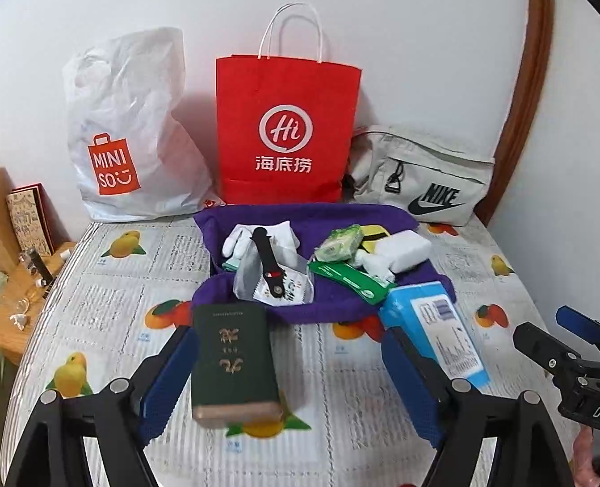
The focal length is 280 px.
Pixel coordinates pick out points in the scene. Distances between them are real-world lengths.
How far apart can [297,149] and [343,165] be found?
3.48 inches

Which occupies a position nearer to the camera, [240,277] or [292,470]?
[292,470]

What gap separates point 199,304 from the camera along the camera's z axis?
0.972 ft

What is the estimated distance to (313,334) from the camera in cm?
32.7

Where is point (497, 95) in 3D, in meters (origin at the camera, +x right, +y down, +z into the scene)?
(0.519, -0.394, 0.498)

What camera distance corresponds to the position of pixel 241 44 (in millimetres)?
408

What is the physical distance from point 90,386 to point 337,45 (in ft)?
2.200

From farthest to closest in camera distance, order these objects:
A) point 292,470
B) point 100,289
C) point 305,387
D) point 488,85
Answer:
point 488,85, point 100,289, point 305,387, point 292,470

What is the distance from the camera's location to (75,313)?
11.10 inches

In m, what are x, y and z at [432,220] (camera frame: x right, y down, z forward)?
(0.284, -0.051, 0.537)

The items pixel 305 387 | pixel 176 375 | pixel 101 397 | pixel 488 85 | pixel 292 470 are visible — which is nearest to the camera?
pixel 101 397

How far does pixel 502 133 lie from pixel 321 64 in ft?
1.880

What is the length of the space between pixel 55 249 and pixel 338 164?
811mm

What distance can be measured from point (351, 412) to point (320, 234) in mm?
289

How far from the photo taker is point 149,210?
40.7 centimetres

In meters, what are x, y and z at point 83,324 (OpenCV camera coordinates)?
(-0.291, 0.106, 0.273)

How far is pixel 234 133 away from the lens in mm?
417

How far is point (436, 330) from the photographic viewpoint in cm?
27.8

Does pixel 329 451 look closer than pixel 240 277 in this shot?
Yes

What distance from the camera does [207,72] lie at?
17.04 inches

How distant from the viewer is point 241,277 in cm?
34.5

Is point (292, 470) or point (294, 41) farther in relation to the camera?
point (294, 41)
